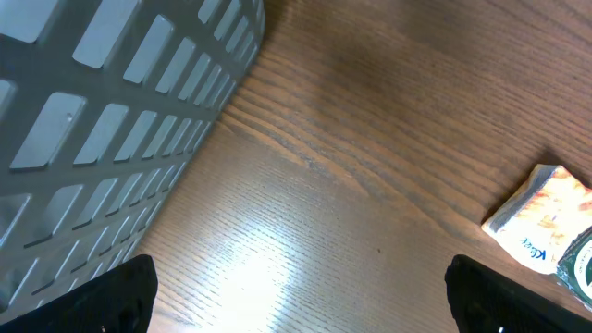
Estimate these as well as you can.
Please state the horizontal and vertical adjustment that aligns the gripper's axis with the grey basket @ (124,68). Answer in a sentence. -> To face the grey basket @ (124,68) head-on, the hand should translate 6.5 cm left and 5.6 cm up.
